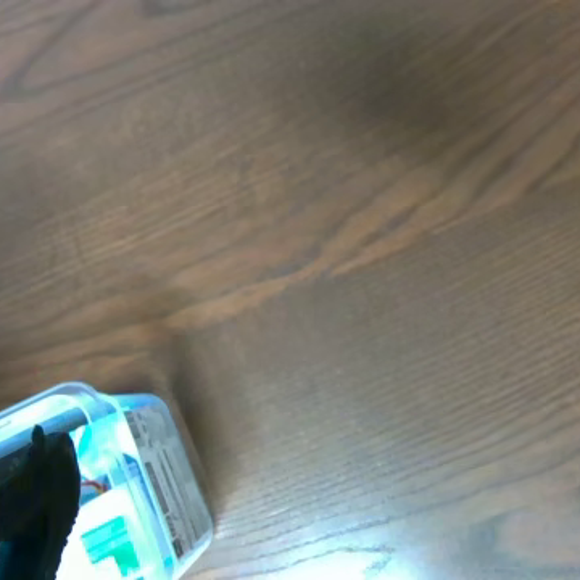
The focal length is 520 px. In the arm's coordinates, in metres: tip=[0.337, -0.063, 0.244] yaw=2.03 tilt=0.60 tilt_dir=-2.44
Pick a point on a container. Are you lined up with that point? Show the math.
Container: at (140, 532)
Where the gripper would land, going straight down: (398, 401)
Error right in the picture ≈ -0.141 m
Error up in the picture ≈ -0.071 m
Picture right, in the arm's axes = (cos(yaw), sin(yaw)) = (cos(2.03), sin(2.03)) = (-0.443, 0.896)
Picture up, in the arm's axes = (-sin(yaw), cos(yaw)) = (-0.896, -0.443)
Move = error right · picture right + error up · picture up = -0.141 · (-0.443, 0.896) + (-0.071) · (-0.896, -0.443) = (0.126, -0.095) m
Goal = tip + move = (0.337, -0.063) + (0.126, -0.095) = (0.463, -0.158) m
Length of the move = √(0.126² + (-0.095)²) = 0.158 m
Lined up (within 0.02 m)? 0.158 ≥ 0.02, so no
